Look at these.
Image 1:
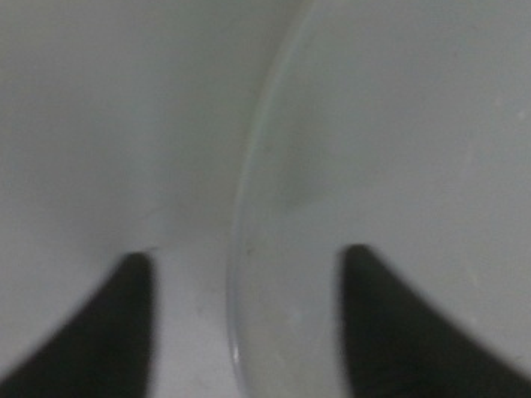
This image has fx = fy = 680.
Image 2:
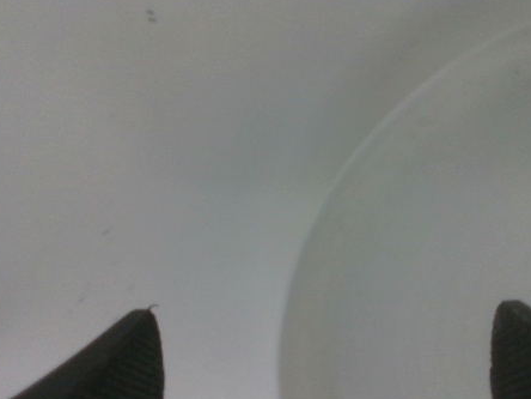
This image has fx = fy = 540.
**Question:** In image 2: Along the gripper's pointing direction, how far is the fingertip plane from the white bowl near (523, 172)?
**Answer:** 0.046 metres

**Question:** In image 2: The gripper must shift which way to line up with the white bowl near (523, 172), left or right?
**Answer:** right

